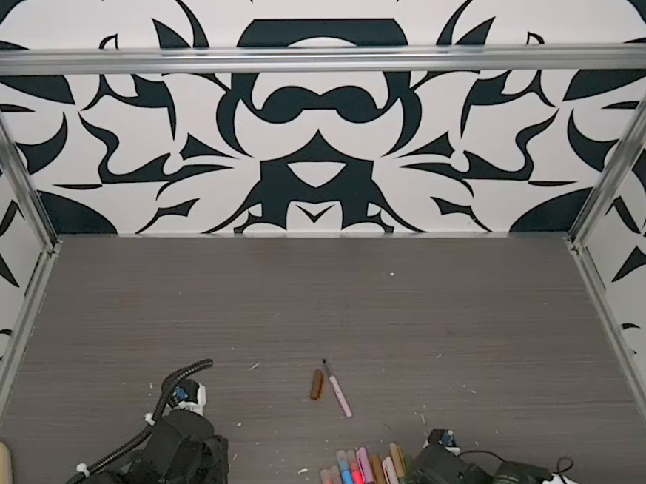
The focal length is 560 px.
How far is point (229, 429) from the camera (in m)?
0.950
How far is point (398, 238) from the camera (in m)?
1.273
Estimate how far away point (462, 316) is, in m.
1.142
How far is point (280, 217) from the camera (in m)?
1.240
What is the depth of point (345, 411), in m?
0.958
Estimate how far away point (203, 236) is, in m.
1.256
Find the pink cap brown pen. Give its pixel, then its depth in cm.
(367, 472), 88.9 cm
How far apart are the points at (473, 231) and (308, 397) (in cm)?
58.2
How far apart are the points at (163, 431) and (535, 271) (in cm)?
91.0
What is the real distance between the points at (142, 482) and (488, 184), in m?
0.927
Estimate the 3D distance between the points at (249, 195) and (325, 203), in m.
0.164
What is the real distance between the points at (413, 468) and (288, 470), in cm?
27.8
